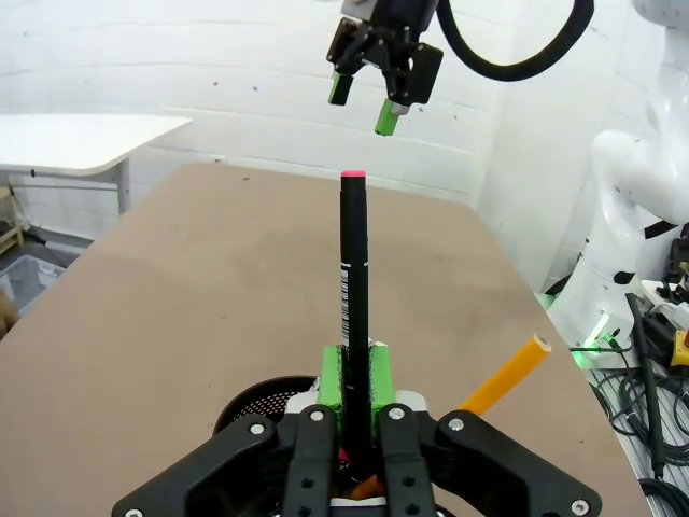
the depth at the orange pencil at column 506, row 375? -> 0.11 metres
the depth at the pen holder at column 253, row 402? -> 0.17 metres
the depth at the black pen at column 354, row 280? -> 0.13 metres
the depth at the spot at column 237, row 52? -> 1.42 metres
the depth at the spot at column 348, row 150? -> 1.63 metres
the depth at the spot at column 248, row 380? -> 0.30 metres
